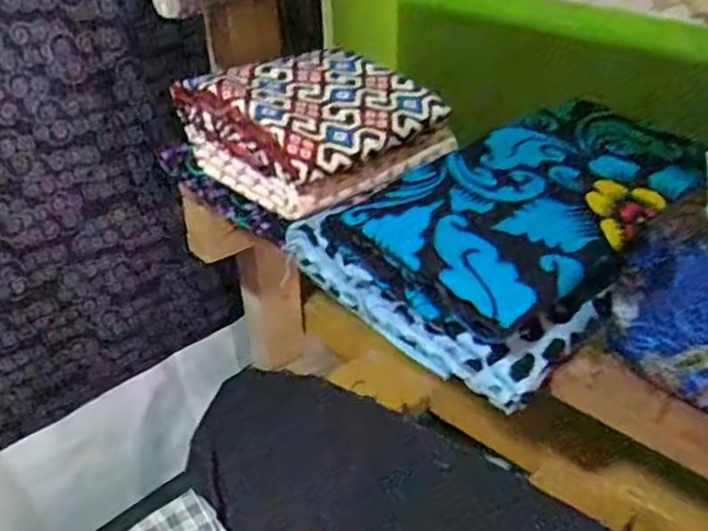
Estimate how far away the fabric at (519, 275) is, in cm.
50.6
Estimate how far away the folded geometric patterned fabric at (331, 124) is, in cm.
57.6
